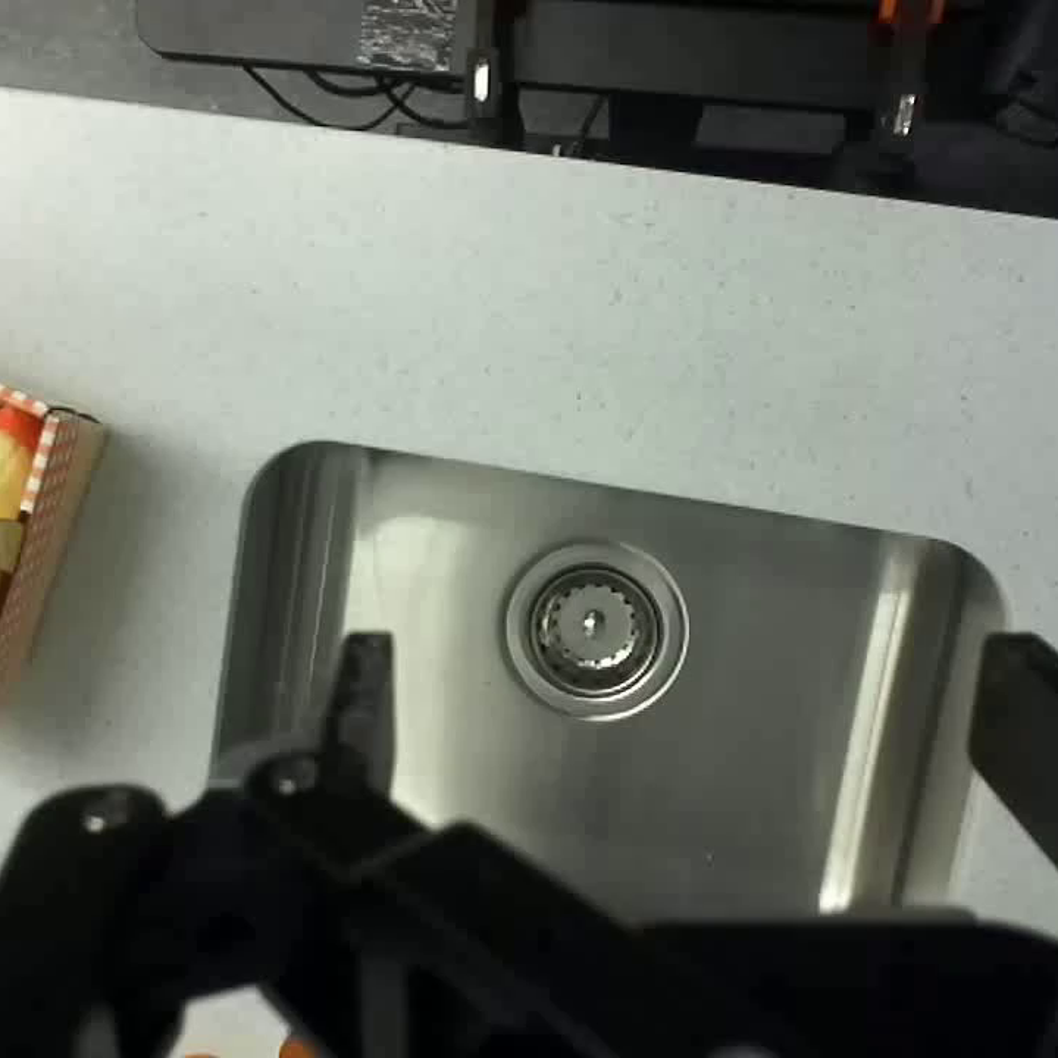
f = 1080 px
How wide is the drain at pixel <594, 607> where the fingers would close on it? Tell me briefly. 11.5 cm, roughly.
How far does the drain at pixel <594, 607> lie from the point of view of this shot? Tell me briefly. It's roughly 71.4 cm from the lens.
